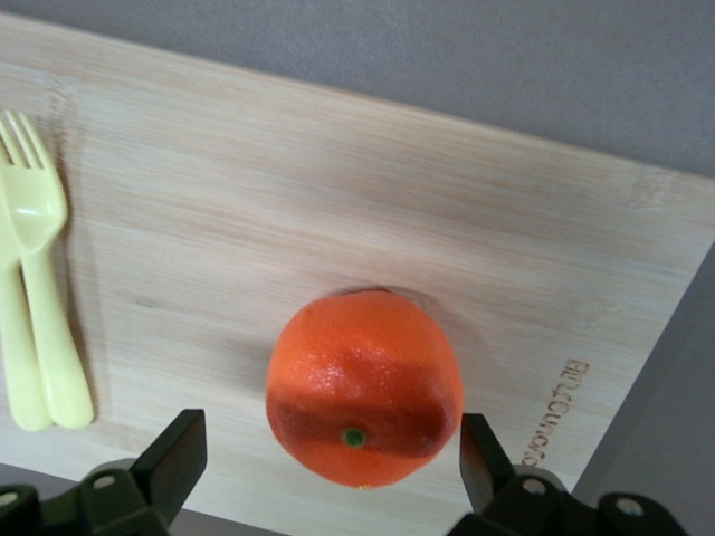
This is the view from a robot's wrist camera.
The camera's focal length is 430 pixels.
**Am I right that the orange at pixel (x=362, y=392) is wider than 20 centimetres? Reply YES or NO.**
NO

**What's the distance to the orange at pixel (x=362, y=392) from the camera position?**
Along the camera's viewing axis, the orange at pixel (x=362, y=392) is 14.4 centimetres out.

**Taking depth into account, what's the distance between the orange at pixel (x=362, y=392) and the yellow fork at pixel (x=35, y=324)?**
distance from the orange at pixel (x=362, y=392) to the yellow fork at pixel (x=35, y=324) is roughly 16.4 centimetres

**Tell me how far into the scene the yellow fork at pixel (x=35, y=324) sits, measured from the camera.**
The yellow fork at pixel (x=35, y=324) is at a depth of 20.1 centimetres.

